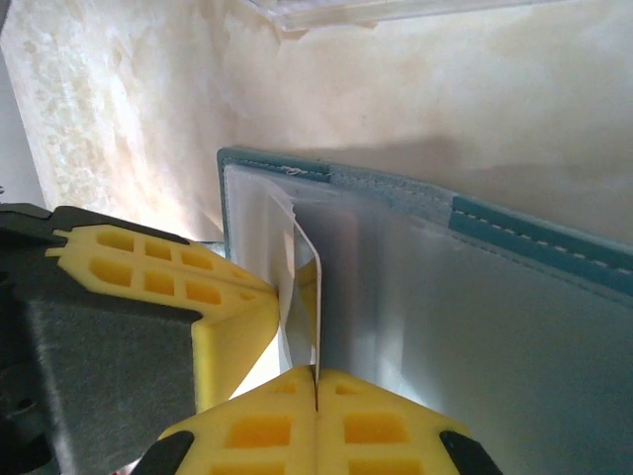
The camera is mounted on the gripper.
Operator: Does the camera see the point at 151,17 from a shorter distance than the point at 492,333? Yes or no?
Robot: no
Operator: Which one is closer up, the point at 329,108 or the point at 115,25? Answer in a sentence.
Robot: Of the two, the point at 329,108 and the point at 115,25, the one nearest the camera is the point at 329,108.
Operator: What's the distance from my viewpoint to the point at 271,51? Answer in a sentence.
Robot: The point at 271,51 sits 11.6 centimeters from the camera.
